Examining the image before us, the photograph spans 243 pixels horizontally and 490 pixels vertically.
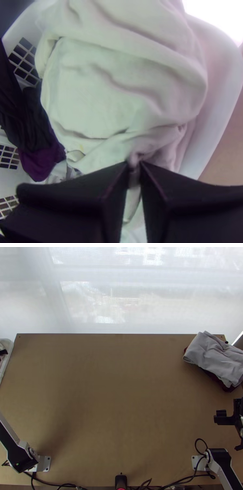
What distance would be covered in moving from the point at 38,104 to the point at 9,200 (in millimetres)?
341

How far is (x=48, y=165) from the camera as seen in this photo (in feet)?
1.228

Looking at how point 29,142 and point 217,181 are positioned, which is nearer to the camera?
point 217,181

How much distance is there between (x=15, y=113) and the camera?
29.4 cm

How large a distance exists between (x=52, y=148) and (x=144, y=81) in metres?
0.334

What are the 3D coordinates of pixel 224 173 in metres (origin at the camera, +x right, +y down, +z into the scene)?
(0.090, 0.046, 0.109)

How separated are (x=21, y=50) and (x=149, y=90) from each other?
12.97 inches

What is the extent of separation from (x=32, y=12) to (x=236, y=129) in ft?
1.318

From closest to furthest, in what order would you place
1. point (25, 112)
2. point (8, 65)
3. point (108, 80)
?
point (108, 80)
point (8, 65)
point (25, 112)

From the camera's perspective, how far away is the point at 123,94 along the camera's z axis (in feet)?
0.325

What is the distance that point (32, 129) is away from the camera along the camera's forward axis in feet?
1.084

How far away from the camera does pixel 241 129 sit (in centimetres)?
11.2

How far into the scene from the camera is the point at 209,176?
11.2cm

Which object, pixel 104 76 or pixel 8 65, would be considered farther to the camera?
pixel 8 65

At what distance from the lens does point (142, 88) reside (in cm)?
9.8

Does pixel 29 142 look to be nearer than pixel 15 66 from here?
No

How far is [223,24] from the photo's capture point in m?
0.313

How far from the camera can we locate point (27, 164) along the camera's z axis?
382 mm

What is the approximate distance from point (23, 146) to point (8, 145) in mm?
77

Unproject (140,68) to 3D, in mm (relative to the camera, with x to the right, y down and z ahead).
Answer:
(12, -35, 96)

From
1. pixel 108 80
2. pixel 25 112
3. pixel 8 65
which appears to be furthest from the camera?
pixel 25 112

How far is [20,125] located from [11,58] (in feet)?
0.515

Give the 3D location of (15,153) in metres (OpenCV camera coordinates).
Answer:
(-0.330, 0.096, 0.389)
